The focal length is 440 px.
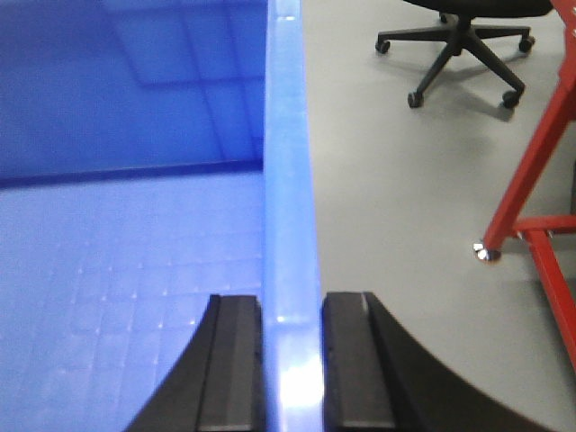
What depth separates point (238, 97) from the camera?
30.3 centimetres

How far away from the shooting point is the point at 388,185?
1.428 metres

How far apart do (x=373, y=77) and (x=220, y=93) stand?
1596 millimetres

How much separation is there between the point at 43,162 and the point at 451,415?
361mm

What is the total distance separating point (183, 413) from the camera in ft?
0.236

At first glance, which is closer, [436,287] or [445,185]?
[436,287]

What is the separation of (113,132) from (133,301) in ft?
0.406

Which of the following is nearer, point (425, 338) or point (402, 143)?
point (425, 338)

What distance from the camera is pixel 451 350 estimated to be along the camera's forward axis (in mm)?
1079

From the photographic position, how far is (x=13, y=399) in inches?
10.23

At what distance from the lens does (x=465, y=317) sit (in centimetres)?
110.9

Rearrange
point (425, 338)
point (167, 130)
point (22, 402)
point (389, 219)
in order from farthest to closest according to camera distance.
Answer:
point (389, 219), point (425, 338), point (167, 130), point (22, 402)

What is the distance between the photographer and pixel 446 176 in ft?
4.679

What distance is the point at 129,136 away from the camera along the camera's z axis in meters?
0.329

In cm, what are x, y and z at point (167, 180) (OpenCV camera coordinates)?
(-9.0, -1.6, 33.7)

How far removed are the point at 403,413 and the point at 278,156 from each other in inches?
2.92

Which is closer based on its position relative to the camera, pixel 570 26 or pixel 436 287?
pixel 570 26

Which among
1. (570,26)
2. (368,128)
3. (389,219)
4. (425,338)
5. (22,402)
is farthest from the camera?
(368,128)

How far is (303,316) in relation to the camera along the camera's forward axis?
0.108m

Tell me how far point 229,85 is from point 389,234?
3.515 feet

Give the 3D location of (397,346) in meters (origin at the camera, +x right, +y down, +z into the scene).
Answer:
(0.021, 0.028, 0.085)

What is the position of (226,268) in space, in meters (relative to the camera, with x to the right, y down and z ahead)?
(-0.040, 0.045, 0.298)

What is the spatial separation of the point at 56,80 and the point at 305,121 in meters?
0.193
